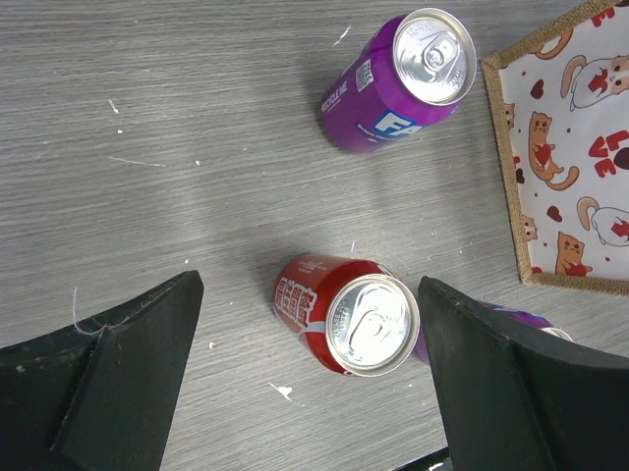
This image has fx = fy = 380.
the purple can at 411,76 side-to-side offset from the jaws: Right 55mm.
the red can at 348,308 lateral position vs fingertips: Right 20mm.
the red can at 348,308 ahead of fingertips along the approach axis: 13mm.
